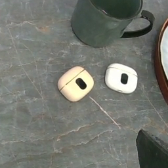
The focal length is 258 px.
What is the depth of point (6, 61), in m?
0.385
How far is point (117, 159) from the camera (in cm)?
38.5
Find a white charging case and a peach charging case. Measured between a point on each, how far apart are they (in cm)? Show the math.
White charging case: at (121, 77), depth ≈ 40.5 cm
Peach charging case: at (75, 83), depth ≈ 37.8 cm
Difference in the image plane ≈ 7.4 cm
Depth difference = 40.5 - 37.8 = 2.7 cm
Total distance = sqrt(difference in the image plane^2 + depth difference^2) = sqrt(7.4^2 + 2.7^2) = 7.9 cm
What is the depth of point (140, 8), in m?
0.376
